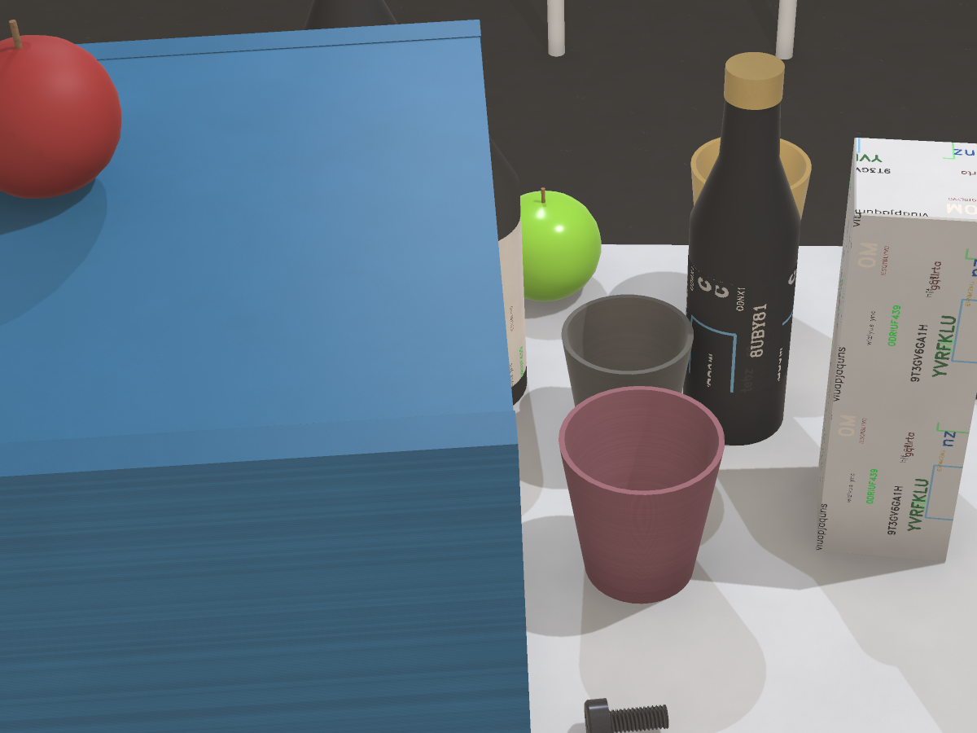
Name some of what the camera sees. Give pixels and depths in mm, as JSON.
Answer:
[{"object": "cup", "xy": [643, 456], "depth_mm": 870}, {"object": "bolt", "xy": [623, 718], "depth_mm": 773}]

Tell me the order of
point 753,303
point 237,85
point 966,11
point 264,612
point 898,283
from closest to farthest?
1. point 264,612
2. point 237,85
3. point 898,283
4. point 753,303
5. point 966,11

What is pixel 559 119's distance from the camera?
2.570m

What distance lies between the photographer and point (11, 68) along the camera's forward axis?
571mm

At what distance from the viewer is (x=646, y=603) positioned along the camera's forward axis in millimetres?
852

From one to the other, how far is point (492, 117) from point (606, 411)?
5.847ft

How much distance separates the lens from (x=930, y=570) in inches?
33.92

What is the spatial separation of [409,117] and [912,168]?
26.5 cm

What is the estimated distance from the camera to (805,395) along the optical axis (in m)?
0.980

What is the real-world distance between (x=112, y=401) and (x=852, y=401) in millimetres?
424

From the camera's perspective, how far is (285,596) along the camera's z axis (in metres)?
0.520

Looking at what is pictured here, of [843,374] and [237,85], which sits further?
[843,374]

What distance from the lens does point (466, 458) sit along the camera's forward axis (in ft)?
1.599

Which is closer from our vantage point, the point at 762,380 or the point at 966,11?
the point at 762,380

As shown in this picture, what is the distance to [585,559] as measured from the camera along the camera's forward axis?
2.807 feet

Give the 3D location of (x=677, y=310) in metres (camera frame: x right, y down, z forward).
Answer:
(0.107, -0.032, 0.916)

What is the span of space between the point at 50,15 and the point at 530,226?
215.9 cm

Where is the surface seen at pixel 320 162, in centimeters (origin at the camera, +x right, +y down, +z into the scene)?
(-6.4, -7.8, 61.8)
